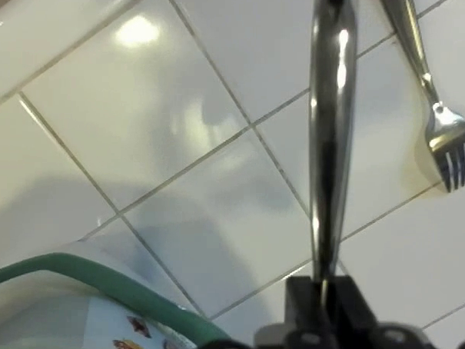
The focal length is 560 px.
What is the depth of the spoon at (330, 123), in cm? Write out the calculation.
Real size: about 1.2 cm
Edges: (309, 123), (353, 125)
Apparent size = sqrt((353 - 309)^2 + (125 - 123)^2) = 44 px
Distance = focal length * real size / apparent size = 560 * 1.2 / 44 = 15.3 cm
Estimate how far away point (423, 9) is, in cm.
36.0
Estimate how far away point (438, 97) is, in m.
0.39
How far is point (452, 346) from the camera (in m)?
0.48
